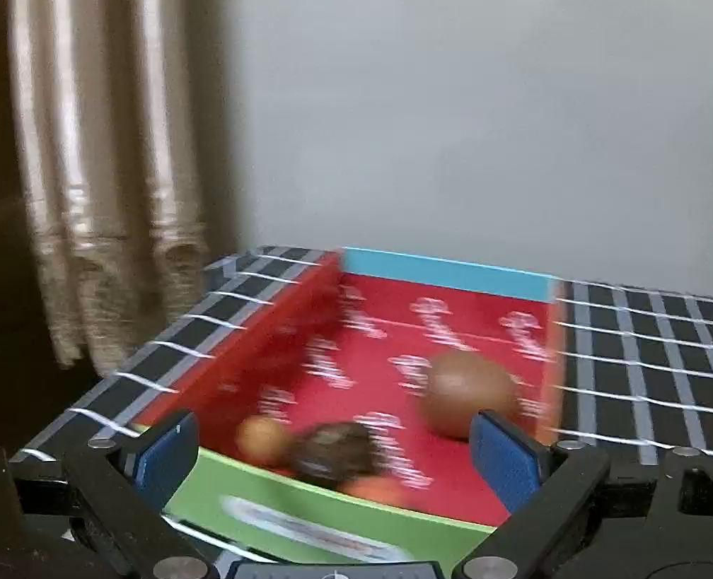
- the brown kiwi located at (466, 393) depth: 0.265 meters
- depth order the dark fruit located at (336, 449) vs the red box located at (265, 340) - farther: the red box
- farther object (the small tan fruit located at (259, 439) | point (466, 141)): point (466, 141)
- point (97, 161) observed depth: 0.504 meters
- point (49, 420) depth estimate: 0.653 meters
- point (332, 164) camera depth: 0.579 meters
